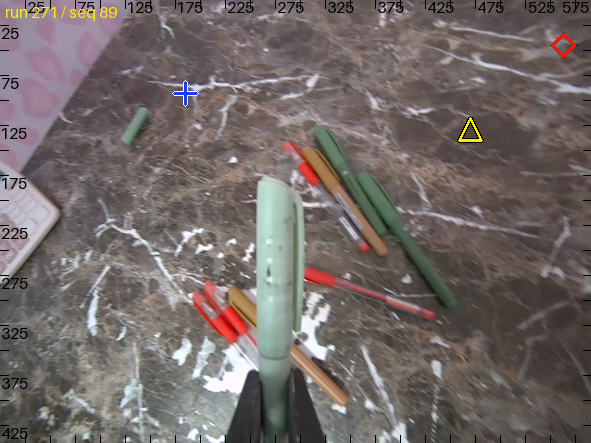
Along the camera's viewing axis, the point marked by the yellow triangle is 279 mm out.
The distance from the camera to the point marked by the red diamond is 293 mm.
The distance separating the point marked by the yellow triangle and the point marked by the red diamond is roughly 131 mm.
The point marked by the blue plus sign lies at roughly 364 mm from the camera.
